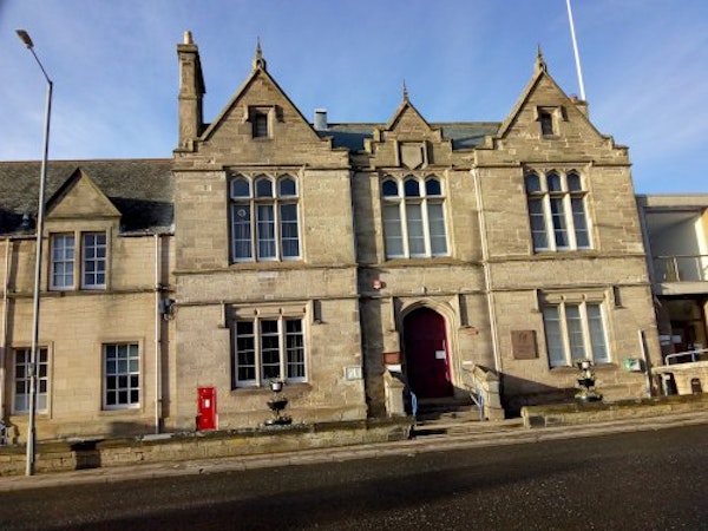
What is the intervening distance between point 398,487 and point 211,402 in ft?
30.2

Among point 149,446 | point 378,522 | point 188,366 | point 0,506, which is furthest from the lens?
point 188,366

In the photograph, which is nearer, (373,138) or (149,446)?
(149,446)

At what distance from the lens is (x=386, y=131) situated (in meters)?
19.4

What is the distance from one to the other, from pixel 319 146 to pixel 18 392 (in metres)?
12.0

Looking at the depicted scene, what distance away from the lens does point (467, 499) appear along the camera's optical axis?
25.2ft

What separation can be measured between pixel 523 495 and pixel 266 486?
421 cm

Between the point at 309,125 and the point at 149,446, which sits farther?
the point at 309,125

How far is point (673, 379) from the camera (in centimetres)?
1852

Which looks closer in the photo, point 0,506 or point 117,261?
point 0,506

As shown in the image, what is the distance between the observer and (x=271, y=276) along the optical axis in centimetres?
1761

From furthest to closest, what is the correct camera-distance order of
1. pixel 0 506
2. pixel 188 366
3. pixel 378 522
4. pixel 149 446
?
pixel 188 366
pixel 149 446
pixel 0 506
pixel 378 522

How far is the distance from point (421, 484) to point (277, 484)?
2493 mm

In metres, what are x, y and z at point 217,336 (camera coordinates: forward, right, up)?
(16.97, -4.07, -2.13)

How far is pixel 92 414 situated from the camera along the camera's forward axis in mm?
16969

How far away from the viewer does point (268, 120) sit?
61.8 feet

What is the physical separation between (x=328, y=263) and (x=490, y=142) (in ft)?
23.2

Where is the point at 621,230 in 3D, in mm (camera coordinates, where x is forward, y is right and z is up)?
(19562, 9192, 1197)

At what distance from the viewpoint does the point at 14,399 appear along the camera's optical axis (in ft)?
56.2

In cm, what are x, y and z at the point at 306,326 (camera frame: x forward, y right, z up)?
(1759, -148, -188)

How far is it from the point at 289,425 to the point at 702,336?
638 inches

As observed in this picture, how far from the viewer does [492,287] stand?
18328mm

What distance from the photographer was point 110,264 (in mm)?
18000
